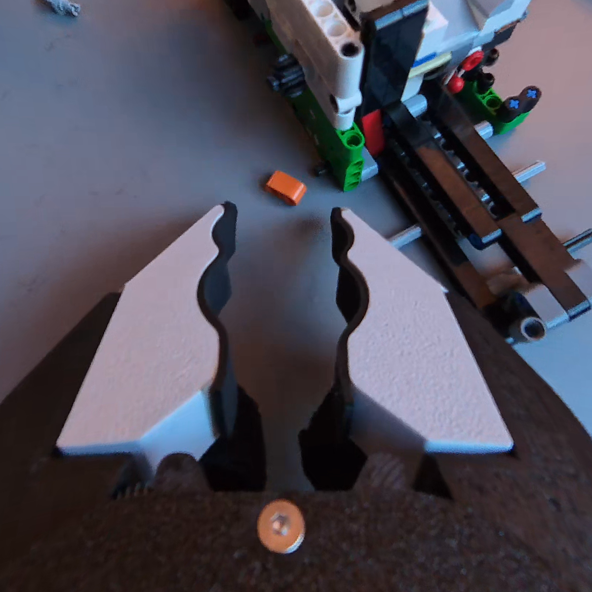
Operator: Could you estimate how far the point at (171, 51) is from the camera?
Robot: 176 mm.
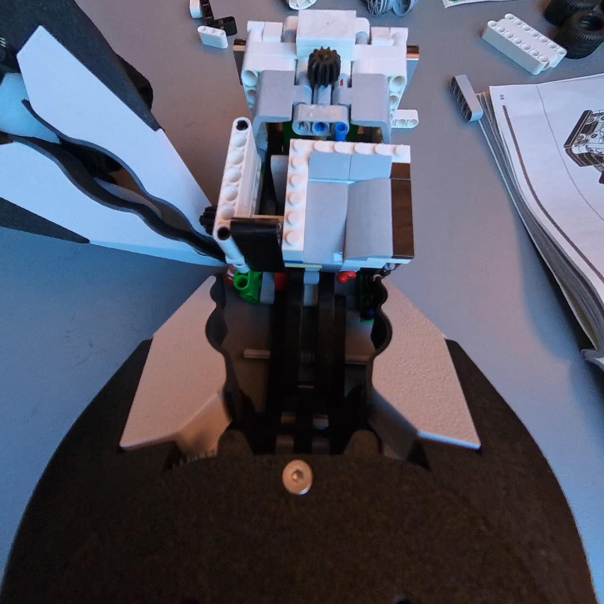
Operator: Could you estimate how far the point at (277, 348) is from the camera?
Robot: 135 mm.
